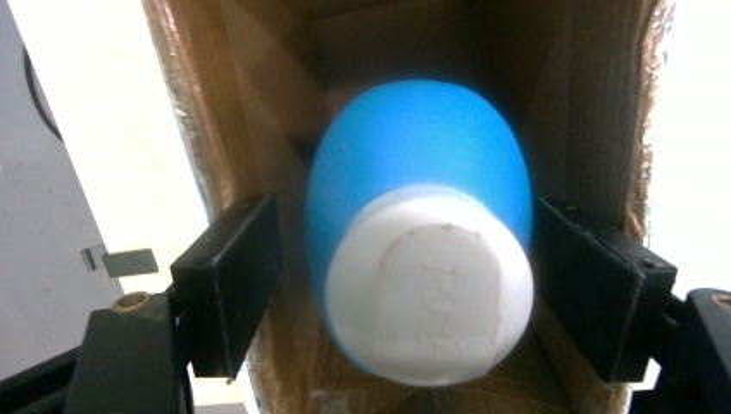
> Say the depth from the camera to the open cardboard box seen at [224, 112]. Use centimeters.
9.4
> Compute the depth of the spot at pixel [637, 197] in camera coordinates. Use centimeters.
8.2
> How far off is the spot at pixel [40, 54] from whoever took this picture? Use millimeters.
264
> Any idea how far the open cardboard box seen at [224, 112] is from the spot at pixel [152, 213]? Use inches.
9.4
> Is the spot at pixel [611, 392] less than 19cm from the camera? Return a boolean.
true
